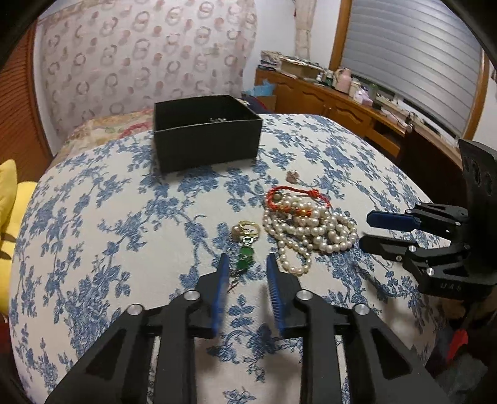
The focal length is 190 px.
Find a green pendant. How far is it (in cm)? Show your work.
Location: (245, 257)
Edges: (243, 269), (248, 246)
Apparent size = √((248 − 243)² + (269 − 246)²) = 24 px
Real size ≈ 1.8 cm
Depth = focal length × real size ÷ apparent size = 190 × 1.8 ÷ 24 = 14.2 cm
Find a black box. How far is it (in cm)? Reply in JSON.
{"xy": [190, 138], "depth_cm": 19.0}
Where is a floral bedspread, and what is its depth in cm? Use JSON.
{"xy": [111, 235], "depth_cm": 14.6}
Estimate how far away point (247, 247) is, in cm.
15.3
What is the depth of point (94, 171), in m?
0.205
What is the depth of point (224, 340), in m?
0.106
